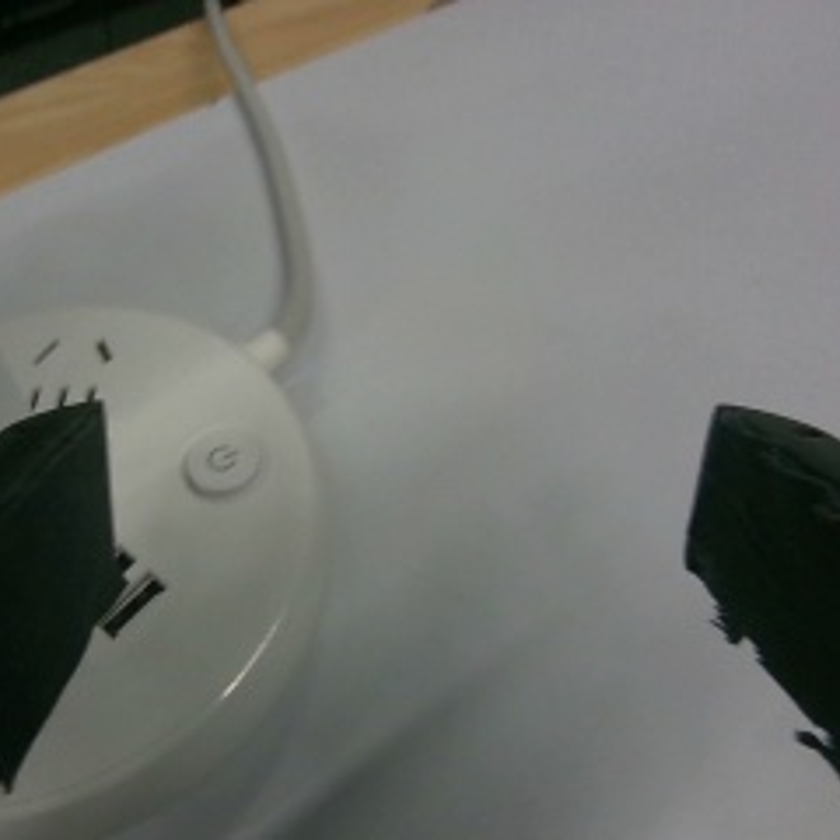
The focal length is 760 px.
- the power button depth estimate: 15.5cm
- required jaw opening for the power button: 1.5cm
